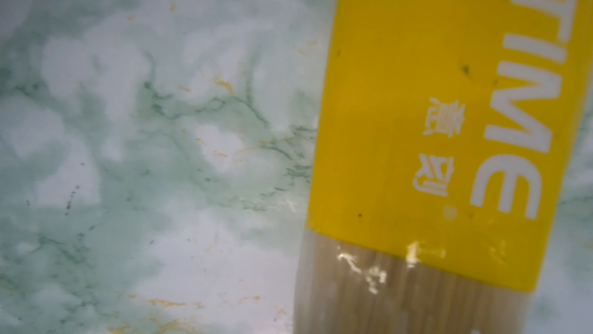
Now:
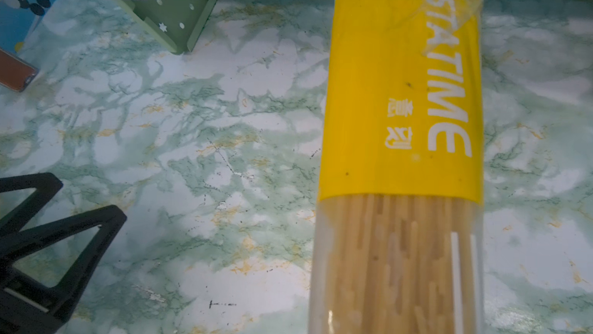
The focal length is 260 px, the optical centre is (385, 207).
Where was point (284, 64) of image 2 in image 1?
out of view
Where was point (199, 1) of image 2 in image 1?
out of view
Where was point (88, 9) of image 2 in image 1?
out of view
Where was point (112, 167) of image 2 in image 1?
out of view
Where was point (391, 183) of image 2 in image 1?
moved
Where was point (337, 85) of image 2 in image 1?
moved
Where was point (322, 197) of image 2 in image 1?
moved
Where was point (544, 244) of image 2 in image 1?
out of view
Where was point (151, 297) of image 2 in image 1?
out of view
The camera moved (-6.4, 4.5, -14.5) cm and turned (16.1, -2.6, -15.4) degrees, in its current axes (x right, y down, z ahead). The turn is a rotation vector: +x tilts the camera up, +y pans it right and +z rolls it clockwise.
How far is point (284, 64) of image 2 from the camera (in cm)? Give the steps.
Same point in image 1: out of view, so can't triangulate
Depth by eye ≈ 31.5 cm
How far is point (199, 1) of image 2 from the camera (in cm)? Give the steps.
Same point in image 1: out of view, so can't triangulate
Depth by eye ≈ 35.0 cm
